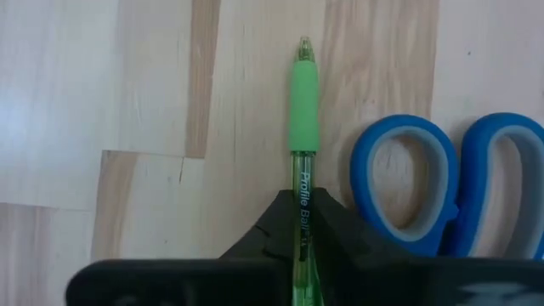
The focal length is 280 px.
> In a mirrored, selfie-style preview of this shot, which way from the green pen seen at (303, 127) is the blue-handled scissors seen at (442, 184): left or right?
left
> A person stands opposite the camera, facing it. Is 'reach left from the green pen seen at (303, 127)' the right advice for getting the blue-handled scissors seen at (442, 184)?
yes
